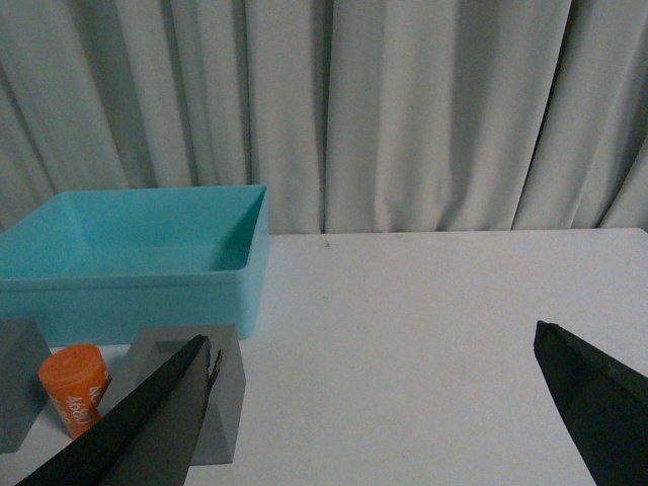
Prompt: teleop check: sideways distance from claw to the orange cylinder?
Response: 21.2 centimeters left

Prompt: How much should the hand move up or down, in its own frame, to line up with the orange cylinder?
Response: 18.5 centimeters down

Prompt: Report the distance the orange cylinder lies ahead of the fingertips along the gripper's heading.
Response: 15.3 centimeters

